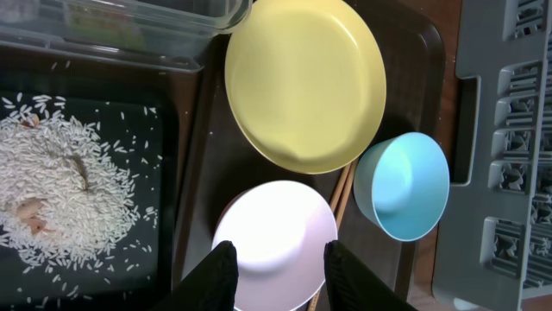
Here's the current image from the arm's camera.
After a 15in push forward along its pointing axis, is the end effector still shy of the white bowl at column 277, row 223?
No
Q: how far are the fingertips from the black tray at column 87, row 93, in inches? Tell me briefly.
About 8.3in straight-line.
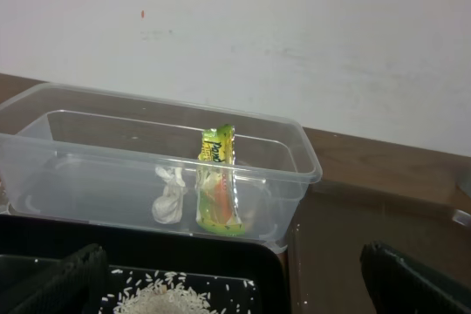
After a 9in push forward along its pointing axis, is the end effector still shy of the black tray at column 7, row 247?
No
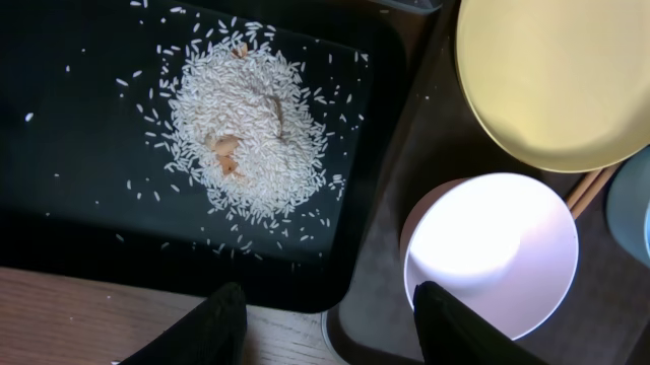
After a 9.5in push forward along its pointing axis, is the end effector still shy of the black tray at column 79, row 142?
No
